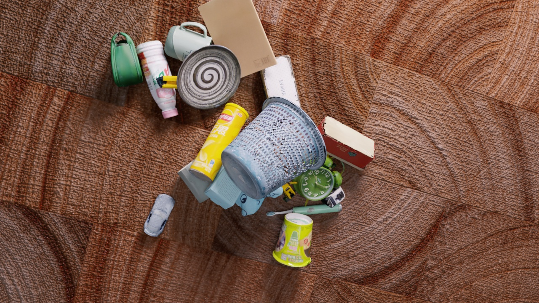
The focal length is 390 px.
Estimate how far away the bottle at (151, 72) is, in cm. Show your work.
Edges: (147, 41), (170, 117)
True span ≈ 20.8 cm
Apparent span = √((170 − 147)² + (117 − 41)²) = 79 px
Distance = focal length × true span ÷ apparent span = 390 × 20.8 ÷ 79 = 102.7 cm
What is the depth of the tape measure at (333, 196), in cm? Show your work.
Edges: (323, 203), (341, 187)
True span ≈ 7.1 cm
Apparent span = √((341 − 323)² + (203 − 187)²) = 24 px
Distance = focal length × true span ÷ apparent span = 390 × 7.1 ÷ 24 = 115.4 cm
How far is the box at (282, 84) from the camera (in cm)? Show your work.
Edges: (287, 55), (299, 107)
True span ≈ 14.8 cm
Apparent span = √((299 − 287)² + (107 − 55)²) = 53 px
Distance = focal length × true span ÷ apparent span = 390 × 14.8 ÷ 53 = 108.9 cm
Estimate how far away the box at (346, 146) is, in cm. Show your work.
Edges: (317, 126), (373, 157)
True span ≈ 17.9 cm
Apparent span = √((373 − 317)² + (157 − 126)²) = 64 px
Distance = focal length × true span ÷ apparent span = 390 × 17.9 ÷ 64 = 109.1 cm
